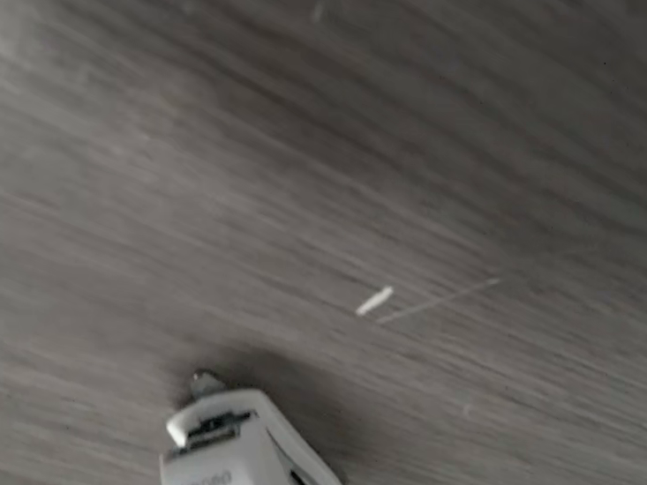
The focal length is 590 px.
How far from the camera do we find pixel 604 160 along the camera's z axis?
105 millimetres

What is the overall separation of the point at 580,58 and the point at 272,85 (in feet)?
0.14

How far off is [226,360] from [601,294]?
0.246ft

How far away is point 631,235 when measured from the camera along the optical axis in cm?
11.6

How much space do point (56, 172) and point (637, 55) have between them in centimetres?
8.8

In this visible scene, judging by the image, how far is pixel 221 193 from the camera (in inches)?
3.85

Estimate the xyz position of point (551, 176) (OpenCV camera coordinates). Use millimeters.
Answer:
(36, -10, 106)

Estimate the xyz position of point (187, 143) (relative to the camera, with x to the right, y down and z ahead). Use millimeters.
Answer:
(-22, -14, 91)

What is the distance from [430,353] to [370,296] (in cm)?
2.2

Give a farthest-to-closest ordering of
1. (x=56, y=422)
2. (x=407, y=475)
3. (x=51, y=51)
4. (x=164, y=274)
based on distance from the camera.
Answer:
(x=407, y=475), (x=56, y=422), (x=164, y=274), (x=51, y=51)

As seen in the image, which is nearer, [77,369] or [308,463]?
[77,369]

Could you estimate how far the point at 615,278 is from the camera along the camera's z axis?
0.403 feet

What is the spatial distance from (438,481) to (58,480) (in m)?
0.10

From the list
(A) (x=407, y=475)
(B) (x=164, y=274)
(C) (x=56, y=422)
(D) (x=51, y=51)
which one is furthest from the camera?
(A) (x=407, y=475)

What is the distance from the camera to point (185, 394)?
0.13m

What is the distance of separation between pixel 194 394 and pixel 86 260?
0.133 ft

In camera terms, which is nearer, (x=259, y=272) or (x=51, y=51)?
(x=51, y=51)

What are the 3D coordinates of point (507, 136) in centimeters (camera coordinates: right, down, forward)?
(2.7, -1.5, 10.0)

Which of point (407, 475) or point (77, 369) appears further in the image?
point (407, 475)

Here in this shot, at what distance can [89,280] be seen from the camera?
10.5cm

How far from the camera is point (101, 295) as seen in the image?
10.7 cm

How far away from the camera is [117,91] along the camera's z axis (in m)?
0.08

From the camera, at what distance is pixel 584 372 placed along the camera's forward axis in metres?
0.14
